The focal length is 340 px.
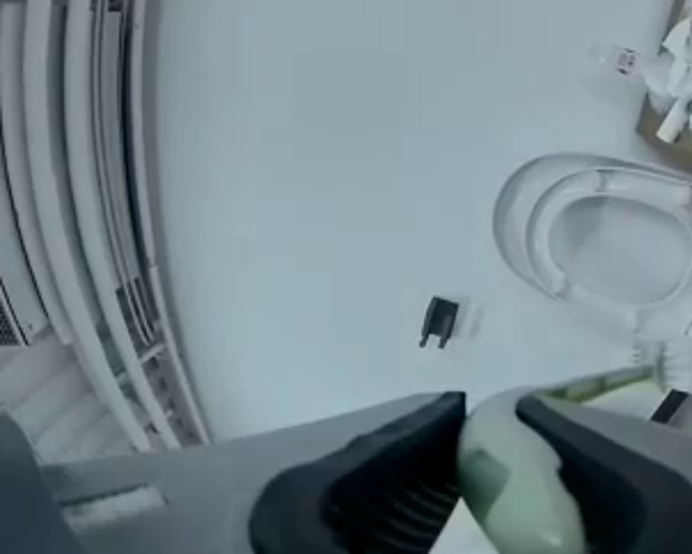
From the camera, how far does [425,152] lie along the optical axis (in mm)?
1001

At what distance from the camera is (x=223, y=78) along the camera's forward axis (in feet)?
4.108

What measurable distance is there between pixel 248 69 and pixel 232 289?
0.966 m

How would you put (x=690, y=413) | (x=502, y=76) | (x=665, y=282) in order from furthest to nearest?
1. (x=690, y=413)
2. (x=502, y=76)
3. (x=665, y=282)

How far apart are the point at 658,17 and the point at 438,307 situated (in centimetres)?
115.9

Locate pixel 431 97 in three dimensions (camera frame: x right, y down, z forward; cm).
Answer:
(22.3, -52.4, 91.2)

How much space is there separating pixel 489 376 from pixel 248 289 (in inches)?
43.87

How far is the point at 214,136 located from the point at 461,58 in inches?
39.89

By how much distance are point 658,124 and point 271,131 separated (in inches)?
48.31

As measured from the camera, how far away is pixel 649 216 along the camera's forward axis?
548 millimetres

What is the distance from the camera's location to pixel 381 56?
931 mm

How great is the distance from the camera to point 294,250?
1434 millimetres

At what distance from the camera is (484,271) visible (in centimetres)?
109.5

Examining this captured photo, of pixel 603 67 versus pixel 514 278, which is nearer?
pixel 603 67

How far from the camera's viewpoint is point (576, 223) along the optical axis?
66.0 cm

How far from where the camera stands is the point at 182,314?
6.824ft

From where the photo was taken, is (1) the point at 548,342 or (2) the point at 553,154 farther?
(1) the point at 548,342

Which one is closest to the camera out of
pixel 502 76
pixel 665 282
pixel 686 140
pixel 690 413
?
pixel 686 140

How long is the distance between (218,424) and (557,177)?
273.8cm

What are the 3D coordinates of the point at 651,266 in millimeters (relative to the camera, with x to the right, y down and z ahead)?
(669, -2, 574)

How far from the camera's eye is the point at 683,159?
477 mm

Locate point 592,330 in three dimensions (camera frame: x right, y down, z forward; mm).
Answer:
(834, 220, 1007)
